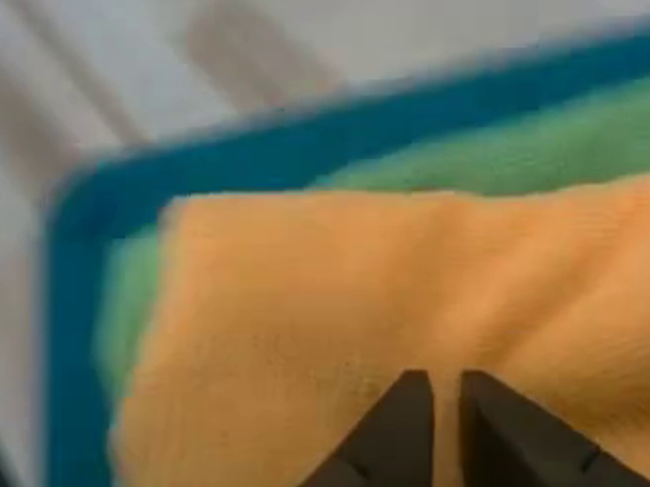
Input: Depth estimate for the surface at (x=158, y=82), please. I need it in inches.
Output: About 10.8 inches from the camera.
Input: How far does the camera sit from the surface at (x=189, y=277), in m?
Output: It's 0.130 meters away.
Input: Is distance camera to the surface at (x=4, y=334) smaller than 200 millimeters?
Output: No.
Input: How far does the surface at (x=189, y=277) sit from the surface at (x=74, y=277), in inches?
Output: The distance is about 2.3 inches.
